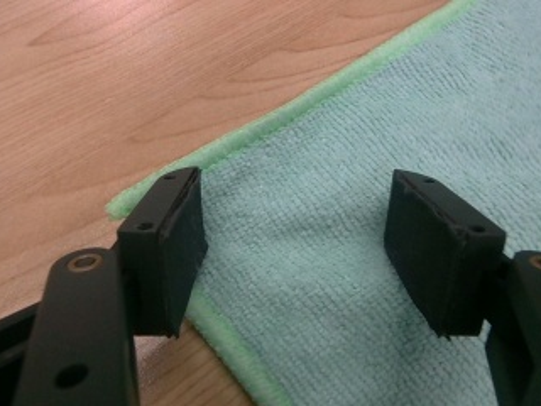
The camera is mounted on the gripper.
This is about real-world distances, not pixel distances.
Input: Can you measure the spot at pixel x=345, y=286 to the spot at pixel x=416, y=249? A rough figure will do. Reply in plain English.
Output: Around 22 mm, point to point.
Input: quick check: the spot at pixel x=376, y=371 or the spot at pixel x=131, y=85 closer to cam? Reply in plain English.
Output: Pretty sure it's the spot at pixel x=376, y=371.
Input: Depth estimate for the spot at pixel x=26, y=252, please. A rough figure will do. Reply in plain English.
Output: The spot at pixel x=26, y=252 sits about 105 mm away.
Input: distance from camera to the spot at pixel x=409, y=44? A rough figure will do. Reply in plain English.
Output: That's 138 mm.
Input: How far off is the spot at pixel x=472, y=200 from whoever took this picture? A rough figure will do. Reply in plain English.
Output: 104 mm.
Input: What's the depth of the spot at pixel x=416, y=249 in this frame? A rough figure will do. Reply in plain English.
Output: 83 mm from the camera.
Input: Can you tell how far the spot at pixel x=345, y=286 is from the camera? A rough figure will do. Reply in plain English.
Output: The spot at pixel x=345, y=286 sits about 96 mm away.
